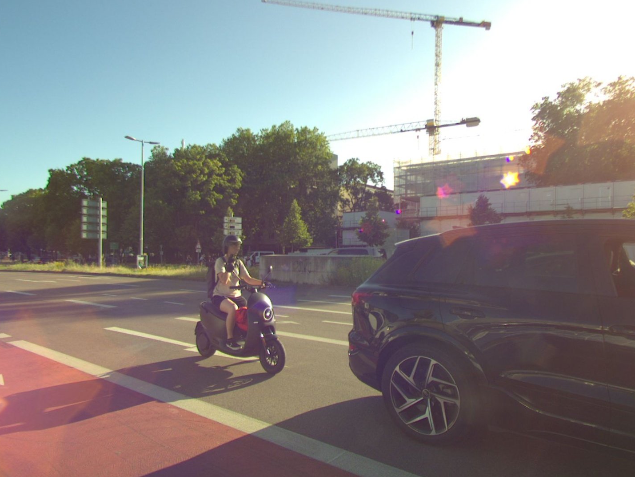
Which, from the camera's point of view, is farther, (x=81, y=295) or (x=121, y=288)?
(x=121, y=288)

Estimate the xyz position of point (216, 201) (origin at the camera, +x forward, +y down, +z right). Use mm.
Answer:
(62991, -5141, -14396)

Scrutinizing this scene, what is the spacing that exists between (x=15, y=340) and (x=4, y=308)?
5837mm

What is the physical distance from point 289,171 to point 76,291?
2460 inches

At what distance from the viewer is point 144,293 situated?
1631 centimetres

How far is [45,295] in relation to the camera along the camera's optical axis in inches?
632

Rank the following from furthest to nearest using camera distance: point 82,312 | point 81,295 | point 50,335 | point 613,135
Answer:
point 613,135 > point 81,295 > point 82,312 > point 50,335

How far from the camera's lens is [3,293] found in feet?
56.3

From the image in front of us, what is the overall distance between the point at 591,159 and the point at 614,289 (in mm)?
57922

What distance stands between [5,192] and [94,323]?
50498mm

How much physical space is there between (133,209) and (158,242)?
6126 millimetres

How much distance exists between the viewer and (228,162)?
232ft

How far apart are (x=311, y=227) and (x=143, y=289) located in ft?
204

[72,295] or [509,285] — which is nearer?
[509,285]

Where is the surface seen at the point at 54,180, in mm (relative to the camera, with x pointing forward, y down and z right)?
(79525, -10110, -47439)

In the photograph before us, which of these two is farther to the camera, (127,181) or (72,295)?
(127,181)

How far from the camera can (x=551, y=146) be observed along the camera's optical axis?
174ft

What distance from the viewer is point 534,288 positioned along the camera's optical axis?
2910 millimetres

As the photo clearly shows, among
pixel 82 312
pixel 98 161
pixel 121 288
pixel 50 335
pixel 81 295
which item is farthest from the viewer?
pixel 98 161

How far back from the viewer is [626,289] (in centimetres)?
268

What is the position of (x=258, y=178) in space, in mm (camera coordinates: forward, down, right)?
(78205, -10271, -10408)

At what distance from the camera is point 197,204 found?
6250cm

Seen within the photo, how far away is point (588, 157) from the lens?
5189 centimetres
